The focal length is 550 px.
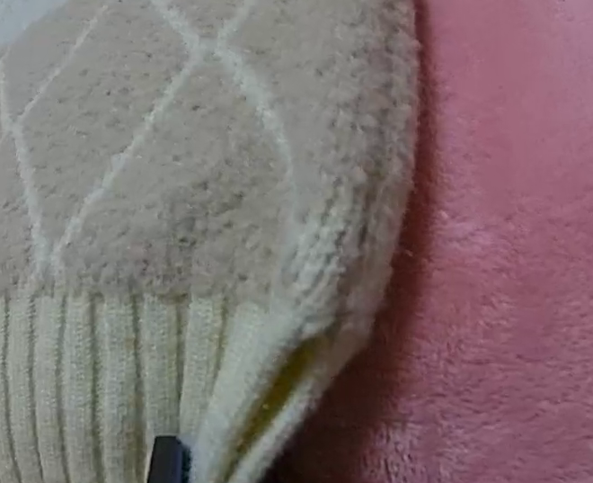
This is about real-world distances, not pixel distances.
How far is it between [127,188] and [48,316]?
0.126 feet

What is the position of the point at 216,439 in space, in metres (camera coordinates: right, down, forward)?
(-0.014, 0.036, 0.095)

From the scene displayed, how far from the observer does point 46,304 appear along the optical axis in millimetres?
130

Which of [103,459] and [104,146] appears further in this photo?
[104,146]

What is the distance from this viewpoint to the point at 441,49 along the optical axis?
113 millimetres

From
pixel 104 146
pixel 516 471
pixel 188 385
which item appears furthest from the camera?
pixel 104 146

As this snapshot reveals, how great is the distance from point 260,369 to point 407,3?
0.084 meters

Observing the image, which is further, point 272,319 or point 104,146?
point 104,146

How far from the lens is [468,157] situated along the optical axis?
0.338 ft

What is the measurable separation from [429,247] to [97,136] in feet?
0.316

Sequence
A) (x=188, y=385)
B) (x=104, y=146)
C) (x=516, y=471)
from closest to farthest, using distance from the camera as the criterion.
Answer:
(x=516, y=471) < (x=188, y=385) < (x=104, y=146)

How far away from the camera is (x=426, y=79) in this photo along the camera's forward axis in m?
0.113

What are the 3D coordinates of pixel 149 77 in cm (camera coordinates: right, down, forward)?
(-3.9, -4.6, 14.4)

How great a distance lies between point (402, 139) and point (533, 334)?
0.042 metres

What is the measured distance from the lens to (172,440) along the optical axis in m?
0.105

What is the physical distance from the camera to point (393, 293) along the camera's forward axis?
10.3 centimetres

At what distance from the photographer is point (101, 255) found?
12.6 centimetres

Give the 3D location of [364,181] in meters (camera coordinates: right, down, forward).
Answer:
(0.012, -0.011, 0.097)

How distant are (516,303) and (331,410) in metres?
0.040

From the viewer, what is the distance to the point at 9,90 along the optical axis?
193mm

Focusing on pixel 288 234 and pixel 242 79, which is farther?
pixel 242 79

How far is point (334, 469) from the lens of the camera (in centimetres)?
9.9

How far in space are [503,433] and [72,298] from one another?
0.101m
